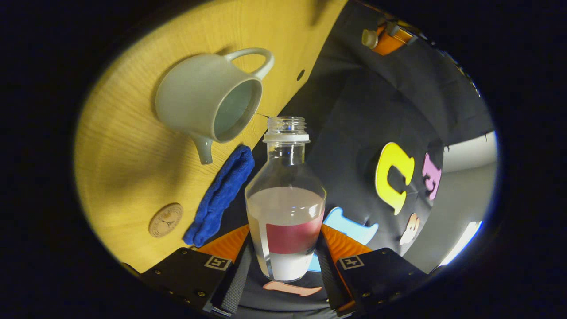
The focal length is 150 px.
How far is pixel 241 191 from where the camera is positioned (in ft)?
1.434

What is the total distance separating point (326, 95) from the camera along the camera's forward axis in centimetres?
53.1

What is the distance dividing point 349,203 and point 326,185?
119 millimetres

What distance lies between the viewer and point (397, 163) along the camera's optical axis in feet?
1.641

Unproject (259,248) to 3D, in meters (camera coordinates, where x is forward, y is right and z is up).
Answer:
(0.094, -0.020, -0.078)

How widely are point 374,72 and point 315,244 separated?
2.822 ft

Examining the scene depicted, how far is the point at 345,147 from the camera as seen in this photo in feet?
1.574

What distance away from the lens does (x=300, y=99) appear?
1.701ft

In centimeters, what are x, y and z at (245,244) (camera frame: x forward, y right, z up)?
(9.1, -3.0, -7.2)

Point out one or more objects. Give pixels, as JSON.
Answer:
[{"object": "open grey teapot", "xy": [208, 102]}, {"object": "folded blue cloth", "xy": [221, 197]}, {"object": "round coaster", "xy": [165, 220]}, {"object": "small pale teapot lid", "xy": [368, 38]}]

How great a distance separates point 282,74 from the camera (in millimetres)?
293

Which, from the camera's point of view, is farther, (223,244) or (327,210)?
(327,210)

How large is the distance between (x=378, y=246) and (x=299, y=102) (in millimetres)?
847

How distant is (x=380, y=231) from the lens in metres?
0.459

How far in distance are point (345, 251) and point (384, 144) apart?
0.612m

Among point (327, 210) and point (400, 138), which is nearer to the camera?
point (327, 210)

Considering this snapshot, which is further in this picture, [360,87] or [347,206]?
[360,87]

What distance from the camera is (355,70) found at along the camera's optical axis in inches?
19.75
